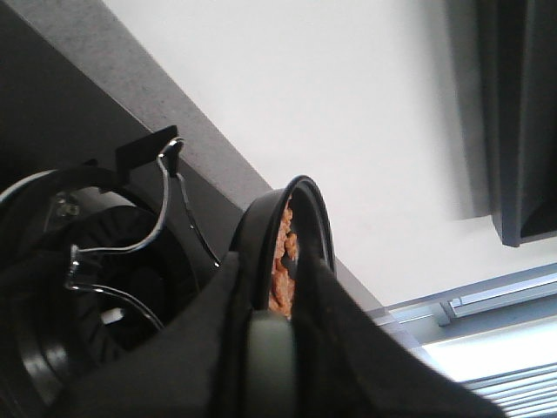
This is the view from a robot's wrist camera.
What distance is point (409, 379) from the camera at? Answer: 6.5 centimeters or so.
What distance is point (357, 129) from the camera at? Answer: 55.7 centimeters or so.
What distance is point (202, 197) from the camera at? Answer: 44.3 centimeters or so.
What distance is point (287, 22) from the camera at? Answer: 40.9 centimeters or so.
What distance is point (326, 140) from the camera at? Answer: 57.0 centimeters or so.
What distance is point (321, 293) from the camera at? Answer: 9.8 centimeters or so.
